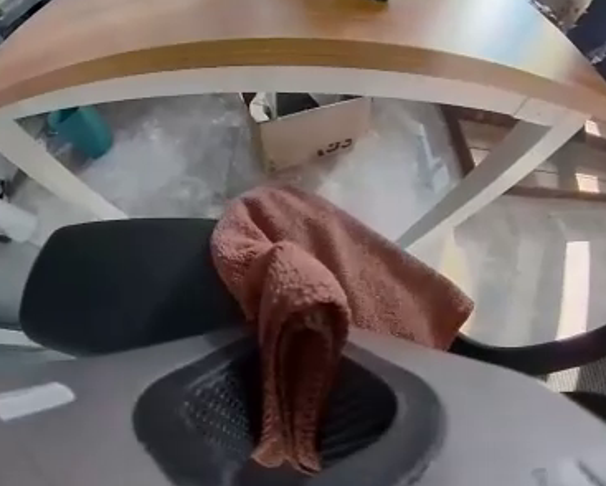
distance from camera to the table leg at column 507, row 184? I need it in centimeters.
The camera is 35.2 cm from the table leg at column 507, row 184.

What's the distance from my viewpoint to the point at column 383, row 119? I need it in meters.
1.075 m.

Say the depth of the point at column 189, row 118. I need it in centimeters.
It's 107.8 cm away.

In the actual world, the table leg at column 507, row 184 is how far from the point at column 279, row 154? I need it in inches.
Looks like 27.0 in.

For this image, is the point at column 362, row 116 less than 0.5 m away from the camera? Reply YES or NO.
NO

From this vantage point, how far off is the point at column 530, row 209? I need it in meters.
Somewhere near 0.960 m.

